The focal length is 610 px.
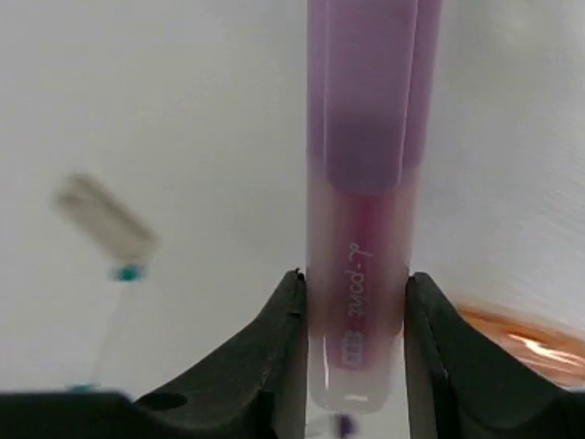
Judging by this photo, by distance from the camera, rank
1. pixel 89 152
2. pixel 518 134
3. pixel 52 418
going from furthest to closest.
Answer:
pixel 89 152
pixel 518 134
pixel 52 418

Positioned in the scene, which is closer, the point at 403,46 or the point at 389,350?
the point at 403,46

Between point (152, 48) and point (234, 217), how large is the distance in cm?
9.1

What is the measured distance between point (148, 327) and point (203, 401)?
29.4 cm

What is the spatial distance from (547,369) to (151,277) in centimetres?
21.2

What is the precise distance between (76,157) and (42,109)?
3.0 cm

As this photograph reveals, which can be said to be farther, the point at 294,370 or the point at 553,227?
the point at 553,227

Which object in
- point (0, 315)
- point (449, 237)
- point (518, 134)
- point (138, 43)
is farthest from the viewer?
point (0, 315)

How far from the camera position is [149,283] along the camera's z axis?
348 mm

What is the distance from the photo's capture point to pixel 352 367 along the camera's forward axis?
146mm

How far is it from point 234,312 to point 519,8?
209mm

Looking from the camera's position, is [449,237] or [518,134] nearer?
[518,134]

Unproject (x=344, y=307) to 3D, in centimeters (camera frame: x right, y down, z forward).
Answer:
(1.2, 2.0, 13.4)

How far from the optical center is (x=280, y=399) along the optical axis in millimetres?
85

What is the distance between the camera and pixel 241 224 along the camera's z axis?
0.313 meters

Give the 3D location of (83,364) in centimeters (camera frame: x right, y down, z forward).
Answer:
(-12.5, 8.8, 38.7)

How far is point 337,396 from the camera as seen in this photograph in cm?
15.4

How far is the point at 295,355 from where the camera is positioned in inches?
4.06

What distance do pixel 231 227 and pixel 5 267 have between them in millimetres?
158

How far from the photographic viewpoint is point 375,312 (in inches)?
5.33

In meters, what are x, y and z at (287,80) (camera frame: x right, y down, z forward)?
(-0.002, -0.064, 0.278)

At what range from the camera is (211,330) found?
343 mm

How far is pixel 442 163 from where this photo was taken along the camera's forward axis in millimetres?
263
